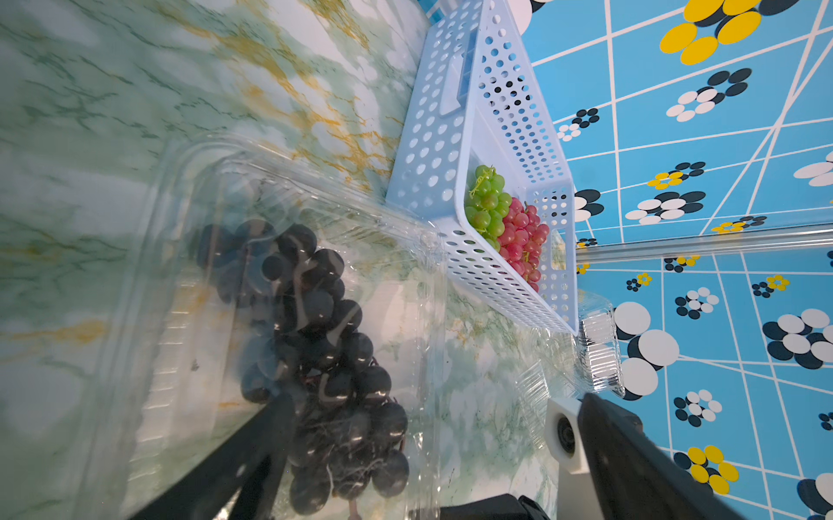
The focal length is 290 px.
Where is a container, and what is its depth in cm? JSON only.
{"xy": [192, 340], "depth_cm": 13.3}
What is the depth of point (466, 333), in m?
0.328
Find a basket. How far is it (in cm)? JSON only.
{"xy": [458, 83], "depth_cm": 23.5}
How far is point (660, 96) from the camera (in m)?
0.411
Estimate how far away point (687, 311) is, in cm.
70.1
